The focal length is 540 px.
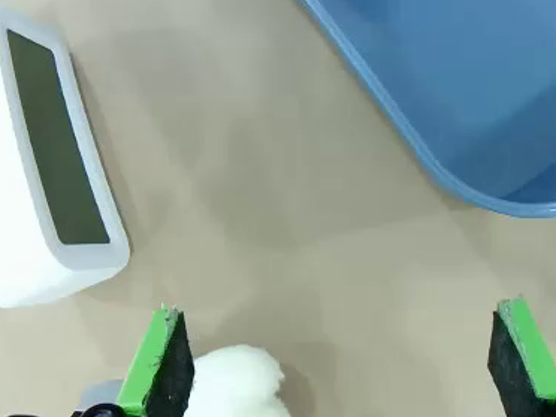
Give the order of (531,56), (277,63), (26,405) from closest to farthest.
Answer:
(531,56) → (277,63) → (26,405)

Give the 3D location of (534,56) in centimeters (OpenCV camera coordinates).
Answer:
(11.7, -7.0, 22.2)

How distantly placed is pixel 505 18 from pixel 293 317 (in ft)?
0.562

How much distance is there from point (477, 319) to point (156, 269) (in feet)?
0.508

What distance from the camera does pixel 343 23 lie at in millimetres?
240

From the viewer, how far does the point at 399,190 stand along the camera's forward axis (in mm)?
240

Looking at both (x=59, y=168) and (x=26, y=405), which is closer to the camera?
(x=59, y=168)

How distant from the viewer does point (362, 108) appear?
9.65 inches

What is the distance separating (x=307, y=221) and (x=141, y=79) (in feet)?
0.373

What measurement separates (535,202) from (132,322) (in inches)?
7.90

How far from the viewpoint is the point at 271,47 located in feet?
0.840

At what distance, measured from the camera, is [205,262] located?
0.259m

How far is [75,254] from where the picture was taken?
0.216 metres

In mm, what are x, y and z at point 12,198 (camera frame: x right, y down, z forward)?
(-108, -3, 203)

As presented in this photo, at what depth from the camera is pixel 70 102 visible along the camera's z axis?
0.261m

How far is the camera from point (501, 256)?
9.00 inches

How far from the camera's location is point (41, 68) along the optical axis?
0.800ft

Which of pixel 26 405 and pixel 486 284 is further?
pixel 26 405

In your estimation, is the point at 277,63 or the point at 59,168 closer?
the point at 59,168

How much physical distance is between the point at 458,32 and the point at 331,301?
0.449 ft

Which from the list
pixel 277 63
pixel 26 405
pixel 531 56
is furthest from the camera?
pixel 26 405

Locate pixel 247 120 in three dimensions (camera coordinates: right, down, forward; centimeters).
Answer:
(-1.5, -4.2, 25.7)

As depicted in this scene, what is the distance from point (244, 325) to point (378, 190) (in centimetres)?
8.9
